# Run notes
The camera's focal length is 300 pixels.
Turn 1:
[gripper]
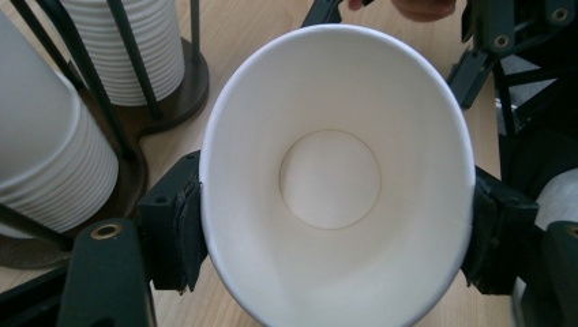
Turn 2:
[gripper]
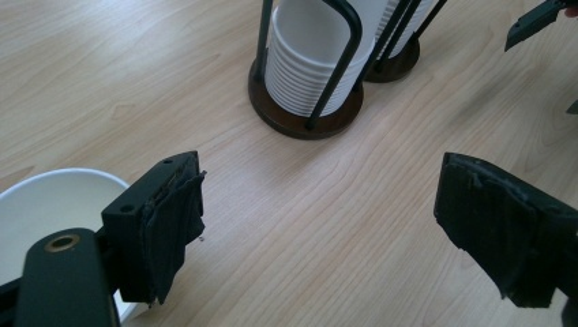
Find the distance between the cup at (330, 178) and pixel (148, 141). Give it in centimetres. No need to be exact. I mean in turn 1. Looks like 15 centimeters.
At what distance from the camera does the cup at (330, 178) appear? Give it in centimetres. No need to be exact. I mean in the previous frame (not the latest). Maybe 14 centimeters.
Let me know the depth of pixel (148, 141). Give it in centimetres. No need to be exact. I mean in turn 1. Estimated at 22 centimeters.
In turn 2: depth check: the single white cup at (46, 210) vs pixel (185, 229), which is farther The single white cup at (46, 210) lies farther out.
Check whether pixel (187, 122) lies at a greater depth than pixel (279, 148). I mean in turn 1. Yes
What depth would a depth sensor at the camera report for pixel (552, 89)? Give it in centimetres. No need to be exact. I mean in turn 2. About 34 centimeters from the camera.
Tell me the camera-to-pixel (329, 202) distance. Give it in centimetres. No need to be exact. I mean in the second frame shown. About 24 centimeters.
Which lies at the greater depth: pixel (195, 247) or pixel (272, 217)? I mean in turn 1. Pixel (272, 217) sits farther back.
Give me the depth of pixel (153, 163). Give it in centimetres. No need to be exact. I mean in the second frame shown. I'd say 23 centimeters.
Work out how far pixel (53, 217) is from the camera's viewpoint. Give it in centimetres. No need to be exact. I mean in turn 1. Maybe 16 centimeters.
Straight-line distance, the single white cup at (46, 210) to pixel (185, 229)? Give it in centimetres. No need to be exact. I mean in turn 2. Around 10 centimeters.
